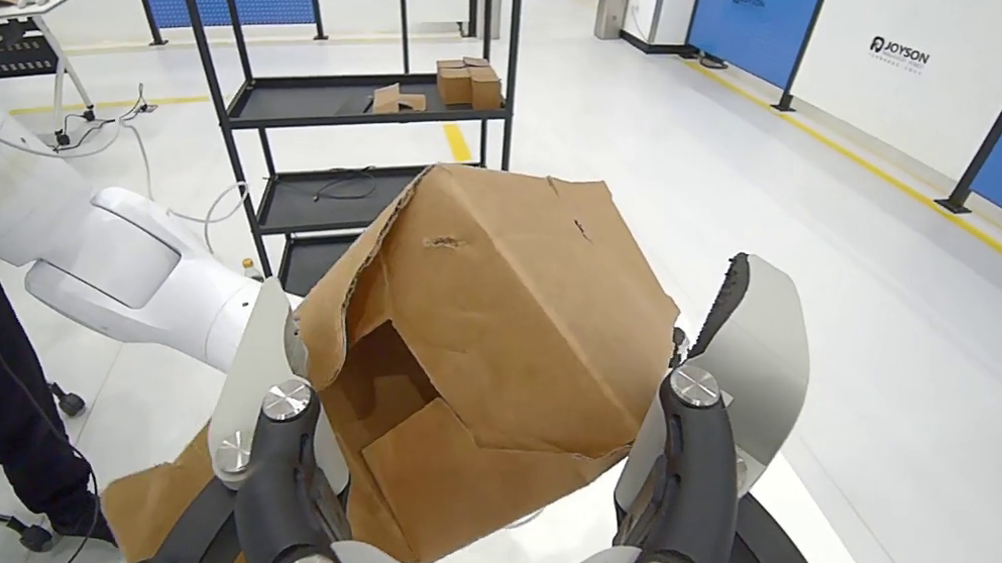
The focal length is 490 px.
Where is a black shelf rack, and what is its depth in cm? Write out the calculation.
Pixel: (317, 212)
Opposite edges: (217, 114), (512, 117)
Apparent size = sqrt((512 - 217)^2 + (117 - 114)^2) = 295 px
True size ≈ 75.4 cm
Depth = focal length * true size / apparent size = 490 * 75.4 / 295 = 125.2 cm
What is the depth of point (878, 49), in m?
2.554
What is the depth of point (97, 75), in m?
2.894
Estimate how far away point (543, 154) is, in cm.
248.0
